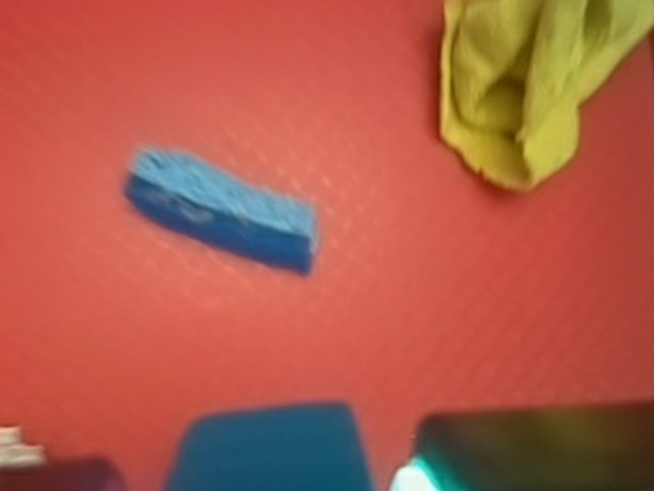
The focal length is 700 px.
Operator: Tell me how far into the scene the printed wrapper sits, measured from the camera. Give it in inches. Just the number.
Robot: Not in view
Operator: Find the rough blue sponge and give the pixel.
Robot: [221, 209]
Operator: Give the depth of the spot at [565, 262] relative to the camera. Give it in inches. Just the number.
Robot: 11.6
